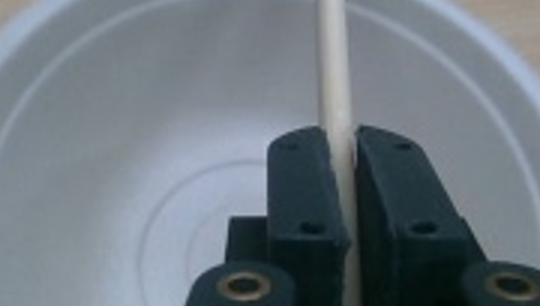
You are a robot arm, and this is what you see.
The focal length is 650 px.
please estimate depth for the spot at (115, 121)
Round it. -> Around 6 in.
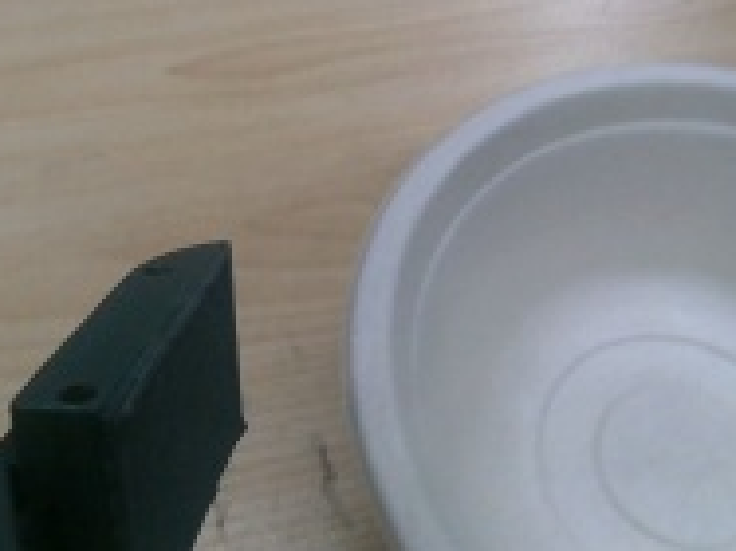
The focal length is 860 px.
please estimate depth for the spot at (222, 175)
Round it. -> Around 8 in.
